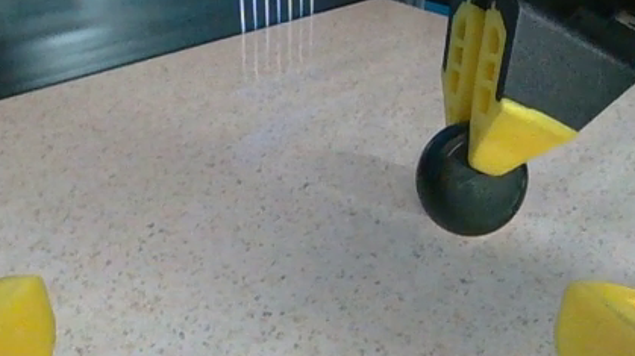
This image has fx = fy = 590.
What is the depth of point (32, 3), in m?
0.54
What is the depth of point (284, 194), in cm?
40.6
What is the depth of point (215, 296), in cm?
32.0
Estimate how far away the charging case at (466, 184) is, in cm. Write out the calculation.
Real size: about 4.7 cm
Edges: (422, 153), (512, 217)
Apparent size = sqrt((512 - 422)^2 + (217 - 153)^2) = 110 px
Depth = focal length * real size / apparent size = 590 * 4.7 / 110 = 25.2 cm
